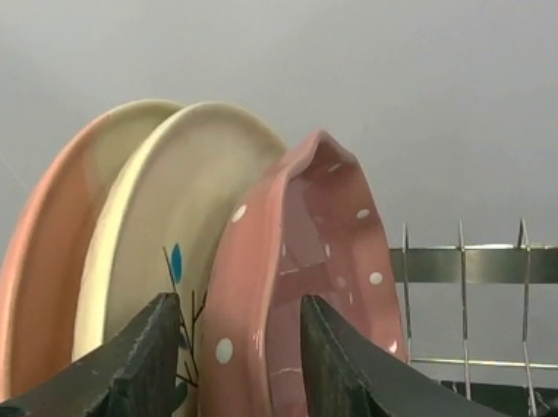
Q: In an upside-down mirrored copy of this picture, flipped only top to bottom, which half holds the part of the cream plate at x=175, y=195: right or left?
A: left
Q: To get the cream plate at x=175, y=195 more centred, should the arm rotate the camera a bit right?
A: no
